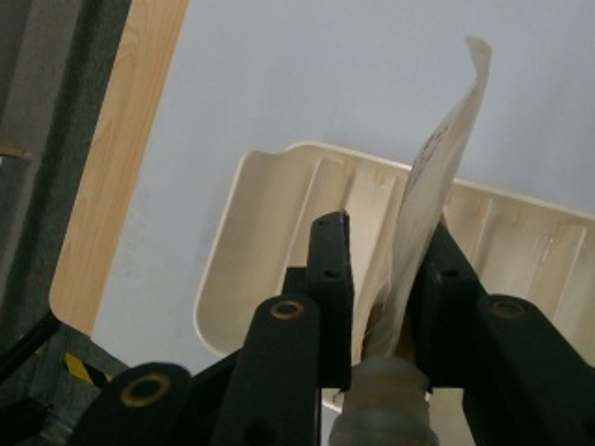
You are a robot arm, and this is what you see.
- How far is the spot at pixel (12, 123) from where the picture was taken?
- approx. 129.8 centimetres
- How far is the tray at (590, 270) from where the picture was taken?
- approx. 24.2 centimetres
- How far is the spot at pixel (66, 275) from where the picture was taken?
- approx. 43.6 centimetres
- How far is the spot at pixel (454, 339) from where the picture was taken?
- approx. 7.8 centimetres
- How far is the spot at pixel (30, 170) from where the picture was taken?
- approx. 126.1 centimetres
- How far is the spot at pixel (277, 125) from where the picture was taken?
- approx. 33.2 centimetres
